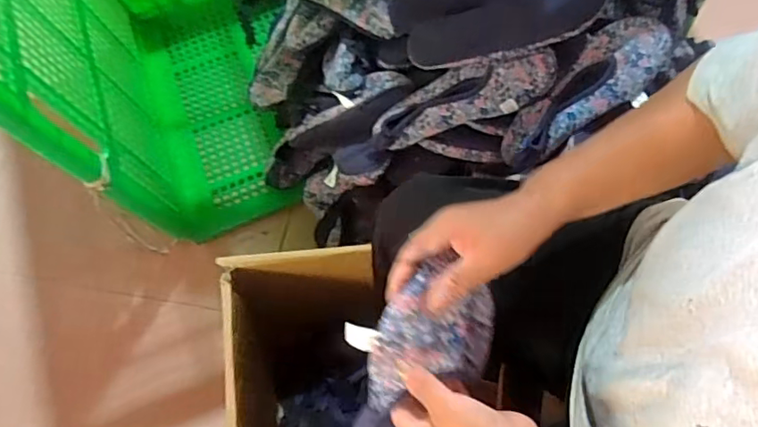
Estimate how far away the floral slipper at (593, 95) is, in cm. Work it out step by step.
Opposite edges: (501, 147), (669, 29)
Physical size parallel to the image plane ≈ 27.9 cm
Apparent size = √((669 - 501)² + (147 - 29)²) = 205 px
Focal length ≈ 560 px
Distance = focal length · physical size / apparent size = 560 · 27.9 / 205 = 76.2 cm
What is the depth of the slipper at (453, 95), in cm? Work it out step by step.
Opposite edges: (374, 126), (556, 66)
Physical size parallel to the image plane ≈ 26.2 cm
Apparent size = √((556 - 374)² + (126 - 66)²) = 192 px
Distance = focal length · physical size / apparent size = 560 · 26.2 / 192 = 76.4 cm
